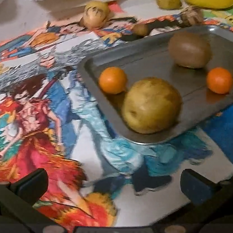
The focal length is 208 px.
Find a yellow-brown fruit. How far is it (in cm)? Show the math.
Pixel: (151, 105)
Edge pixels: (143, 134), (159, 78)
Size in the image = √((159 − 143)² + (134 − 78)²) = 58 px
Physical size ≈ 5.3 cm
Depth = focal length × physical size ÷ size in the image = 208 × 5.3 ÷ 58 = 19.0 cm
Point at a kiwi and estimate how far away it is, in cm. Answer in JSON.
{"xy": [190, 49], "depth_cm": 25.3}
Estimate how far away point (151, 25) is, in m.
0.41
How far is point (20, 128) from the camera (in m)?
0.24
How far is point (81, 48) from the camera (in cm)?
36.7
